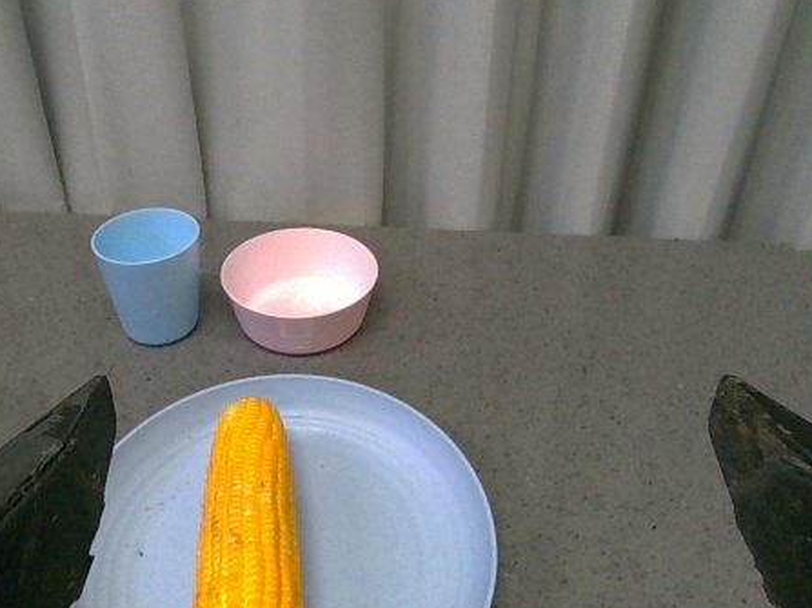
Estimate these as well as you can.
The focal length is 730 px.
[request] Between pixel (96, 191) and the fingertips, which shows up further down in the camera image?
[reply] the fingertips
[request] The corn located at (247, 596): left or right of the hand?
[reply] left
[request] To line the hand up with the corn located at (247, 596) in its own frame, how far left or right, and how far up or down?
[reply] left by 0.048 m / down by 0.228 m
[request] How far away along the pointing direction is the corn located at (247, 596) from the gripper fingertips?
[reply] about 0.118 m
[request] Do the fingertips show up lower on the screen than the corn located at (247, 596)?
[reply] no
